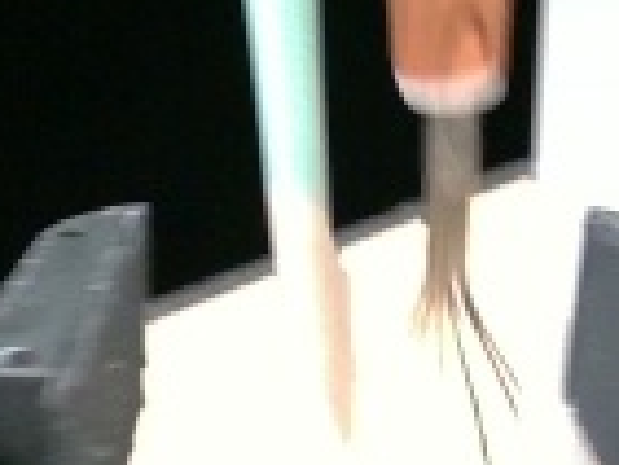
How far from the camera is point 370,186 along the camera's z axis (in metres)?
1.451

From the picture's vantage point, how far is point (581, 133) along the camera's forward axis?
0.435 ft

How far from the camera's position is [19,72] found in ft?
3.611

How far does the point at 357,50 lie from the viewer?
4.273 ft

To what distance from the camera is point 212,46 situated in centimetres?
119.7

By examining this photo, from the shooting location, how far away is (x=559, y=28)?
12.9cm

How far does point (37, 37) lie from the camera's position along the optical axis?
42.89 inches

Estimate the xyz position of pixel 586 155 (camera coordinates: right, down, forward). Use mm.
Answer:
(36, -10, 128)

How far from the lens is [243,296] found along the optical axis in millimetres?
603

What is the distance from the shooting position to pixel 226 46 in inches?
47.47
